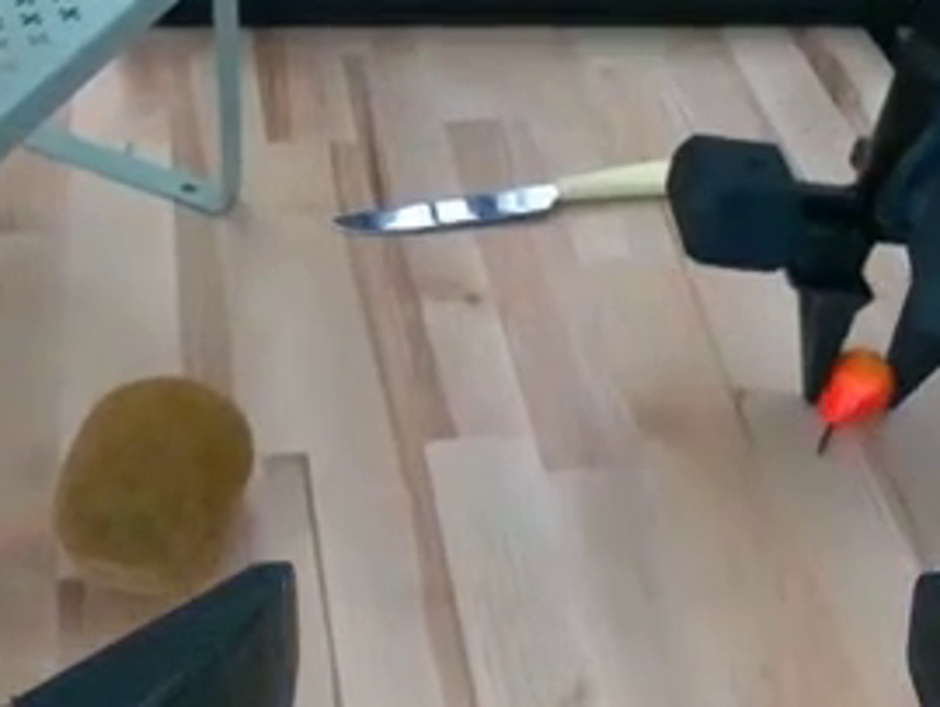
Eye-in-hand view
The kiwi @ <161, 457> appears at a camera distance of 36.0 cm.
The knife @ <604, 182> appears at a camera distance of 53.0 cm.
Measured across, the kiwi @ <161, 457> comes to 5.6 cm.
Taking depth into account, the knife @ <604, 182> and the kiwi @ <161, 457> are 26.1 cm apart.
